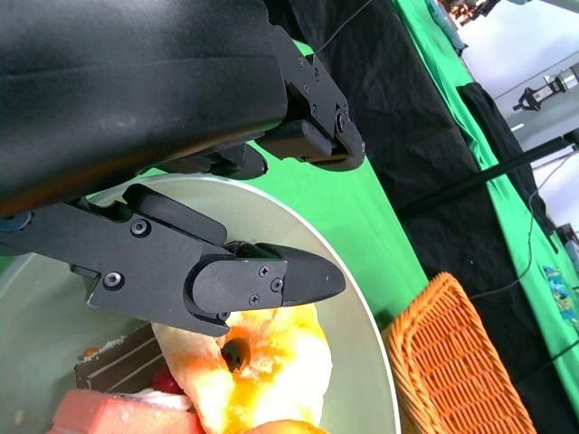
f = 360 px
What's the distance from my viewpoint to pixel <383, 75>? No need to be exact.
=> 76 cm
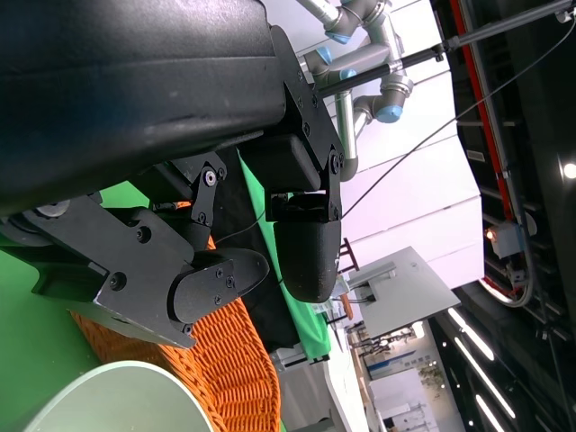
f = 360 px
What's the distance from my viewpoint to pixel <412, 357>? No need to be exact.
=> 479 cm
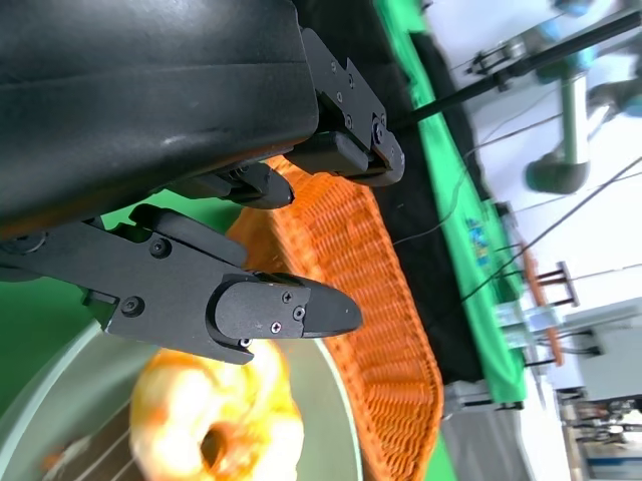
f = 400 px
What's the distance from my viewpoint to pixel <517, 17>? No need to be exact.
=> 146 cm
